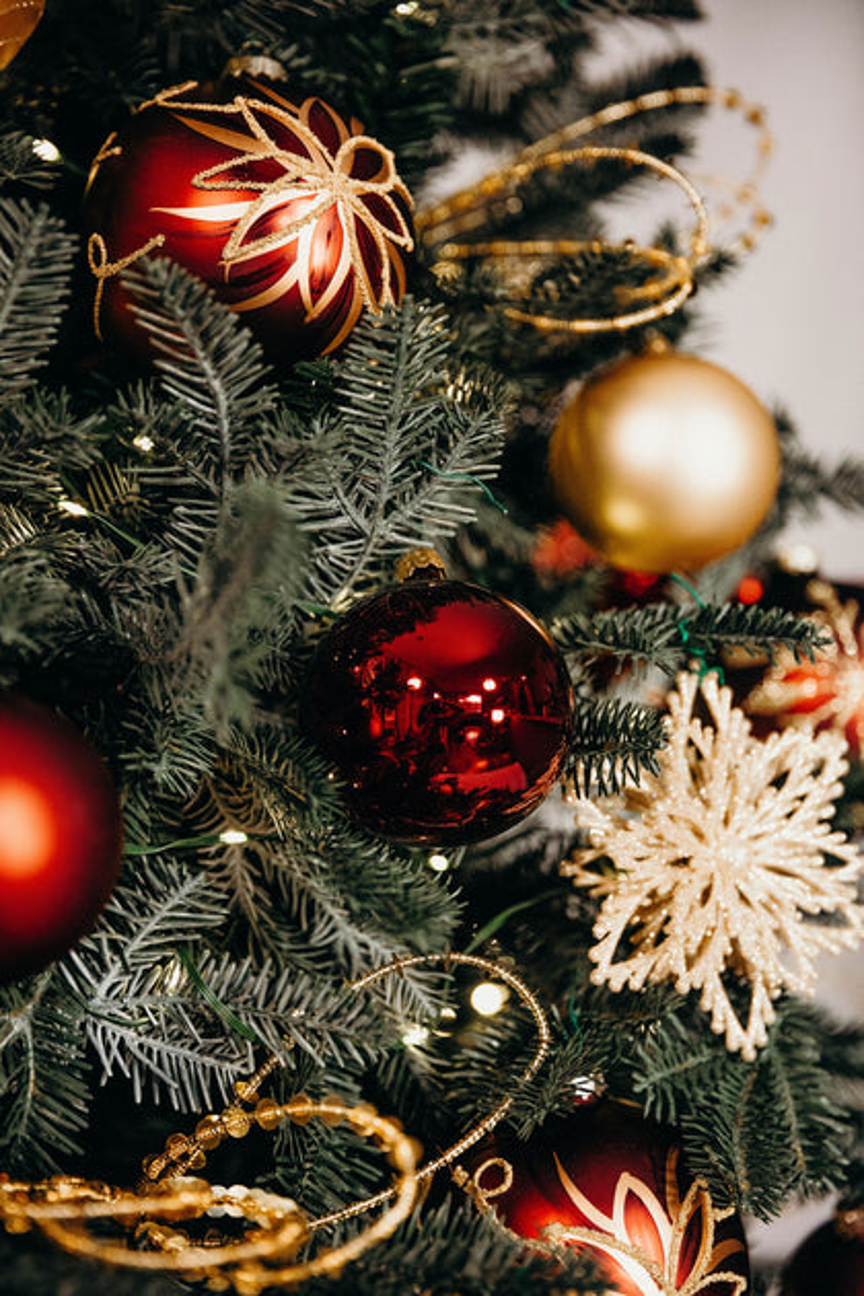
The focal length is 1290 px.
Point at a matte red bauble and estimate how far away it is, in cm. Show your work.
Position in the image: (249, 214)
Edge pixels: (93, 177), (410, 247)
Size in pixels = √((410 − 93)² + (247 − 177)²) = 325 px
Real size ≈ 9.4 cm
Depth = focal length × real size ÷ size in pixels = 1290 × 9.4 ÷ 325 = 37.3 cm
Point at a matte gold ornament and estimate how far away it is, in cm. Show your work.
Position in the image: (665, 461)
Edge pixels: (550, 463), (778, 461)
Size in pixels = √((778 − 550)² + (463 − 461)²) = 228 px
Real size ≈ 8.4 cm
Depth = focal length × real size ÷ size in pixels = 1290 × 8.4 ÷ 228 = 47.5 cm
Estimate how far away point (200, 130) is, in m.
0.371
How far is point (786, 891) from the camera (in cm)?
42.7
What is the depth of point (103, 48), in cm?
43.4
